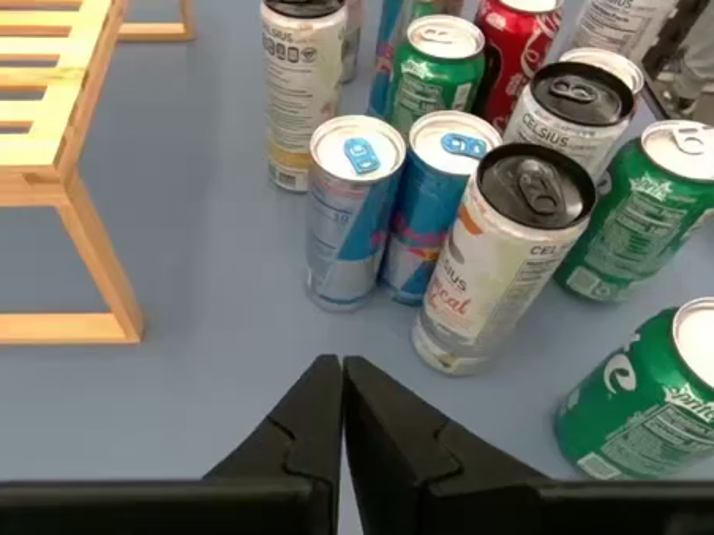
(1) Which way should I push the green can at [686, 393] to get it closer to the white can at [304, 26]: left or right, from the camera's view?
Solution: left
(2) If y grows downward from the top of the photo, does the green can at [686, 393] have a smaller y than the white can at [304, 26]?
Solution: no
(3) Suppose the green can at [686, 393] were placed in the red cola can at [517, 22]'s spot. Would it appear larger in the camera image than it does now?
Solution: no
(4) Suppose the wrist-camera picture is spun 180 degrees. Of the white can at [304, 26] or the green can at [686, 393], which ends up closer to the image's top?
Solution: the green can
(5) If a tool sweeps the green can at [686, 393] leftward in the camera image, does the green can at [686, 393] get closer to the white can at [304, 26]?
Solution: yes
(6) Say someone nudges the red cola can at [517, 22] straight away from the middle of the picture. Would it slide left or right?
Solution: right
